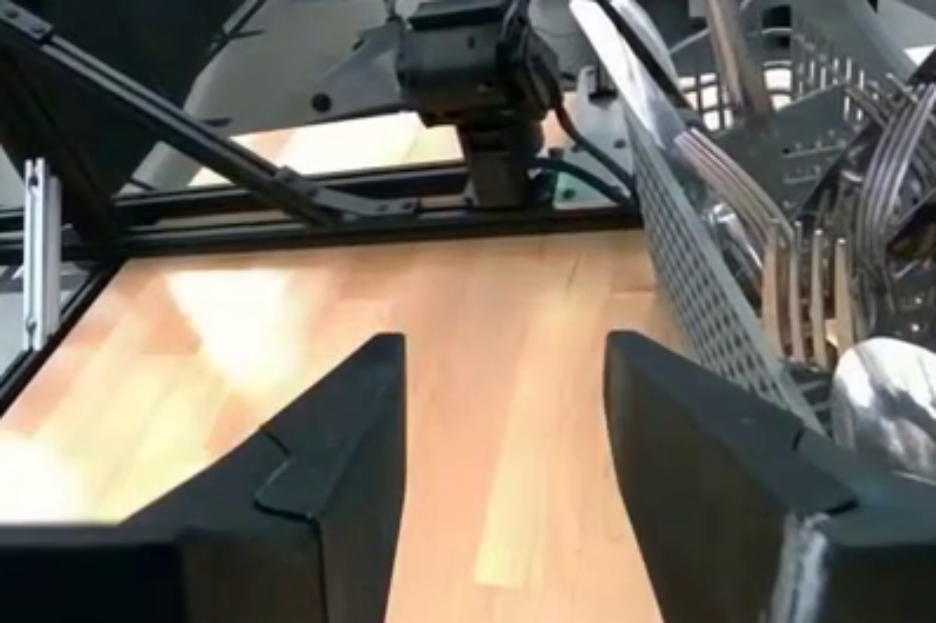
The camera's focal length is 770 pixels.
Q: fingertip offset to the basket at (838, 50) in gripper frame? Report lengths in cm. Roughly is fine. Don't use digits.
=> right: sixteen centimetres, up: two centimetres and forward: twenty-four centimetres
